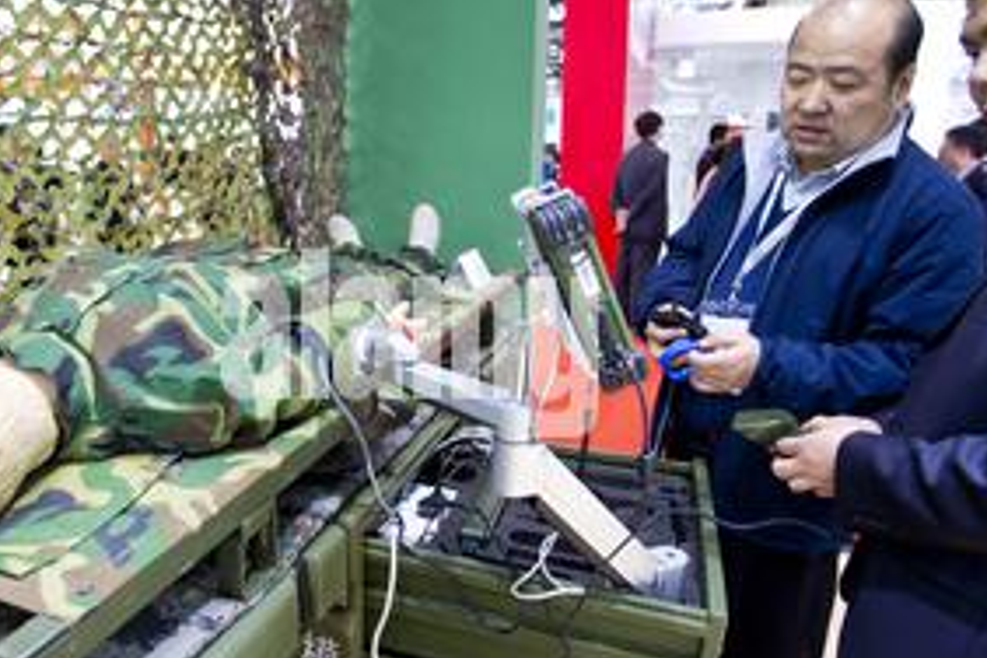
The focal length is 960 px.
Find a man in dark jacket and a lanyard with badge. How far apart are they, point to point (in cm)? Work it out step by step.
Man in dark jacket: pixel (803, 344), depth ≈ 164.1 cm
Lanyard with badge: pixel (750, 264), depth ≈ 180.2 cm
Difference in the image plane ≈ 16.2 cm
Depth difference = 180.2 − 164.1 = 16.1 cm
Total distance = √(difference in the image plane² + depth difference²) = √(16.2² + 16.1²) = 22.8 cm
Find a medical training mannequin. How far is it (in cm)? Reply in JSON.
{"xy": [113, 372], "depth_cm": 147.3}
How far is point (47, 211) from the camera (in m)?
2.042
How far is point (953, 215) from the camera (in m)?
1.595
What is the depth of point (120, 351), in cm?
148.4
